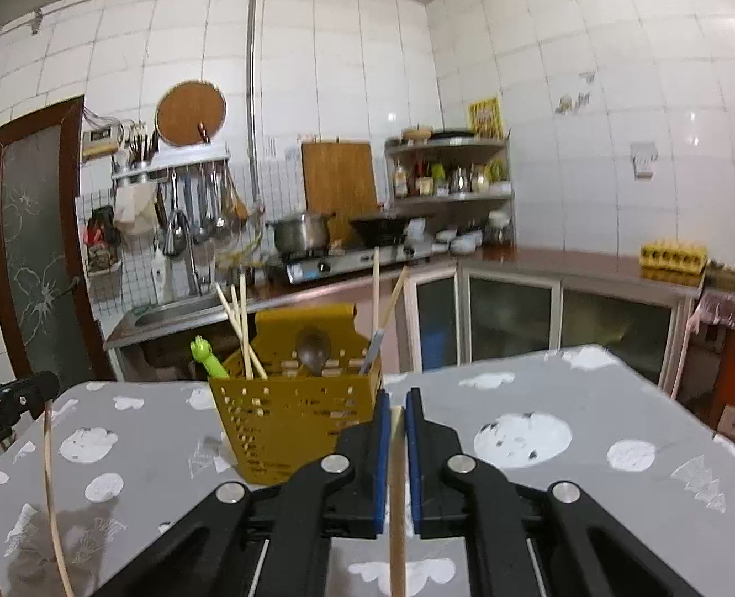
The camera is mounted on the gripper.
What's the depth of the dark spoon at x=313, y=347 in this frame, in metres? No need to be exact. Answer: About 0.3 m
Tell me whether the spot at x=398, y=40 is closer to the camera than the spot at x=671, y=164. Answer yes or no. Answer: No
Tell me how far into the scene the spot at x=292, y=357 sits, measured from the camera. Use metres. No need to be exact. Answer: About 0.3 m
